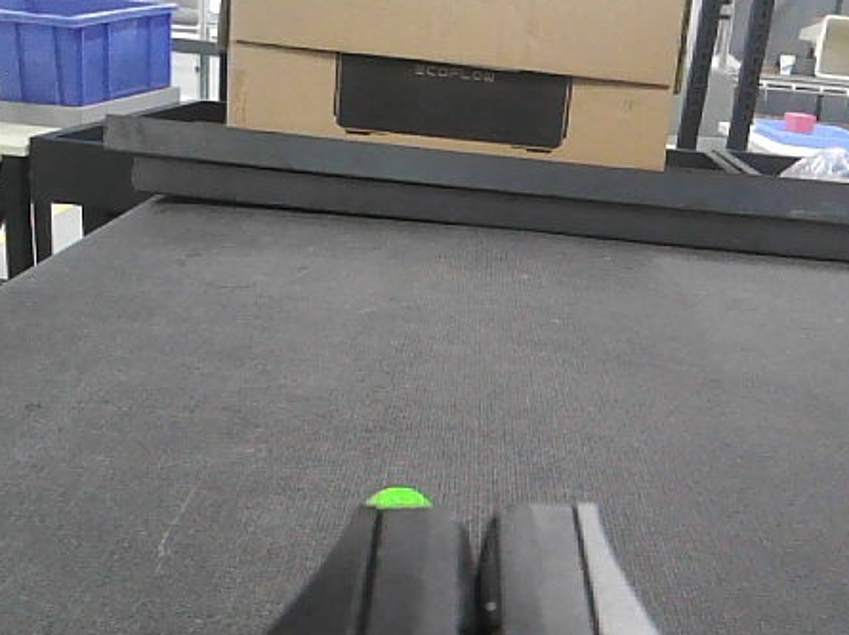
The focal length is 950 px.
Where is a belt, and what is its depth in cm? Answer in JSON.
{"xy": [634, 380], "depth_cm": 62.3}
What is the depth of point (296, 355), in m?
0.613
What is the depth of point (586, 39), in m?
0.943
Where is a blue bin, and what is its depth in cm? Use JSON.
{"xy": [35, 48], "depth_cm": 146.8}
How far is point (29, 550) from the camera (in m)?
0.393
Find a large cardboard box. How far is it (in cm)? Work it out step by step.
Location: (464, 35)
Edges: (229, 17), (682, 65)
Size in the image = √((682 - 229)² + (65 - 17)²) = 456 px
Real size ≈ 46.8 cm
Distance = focal length · real size / size in the image = 950 · 46.8 / 456 = 97.5 cm
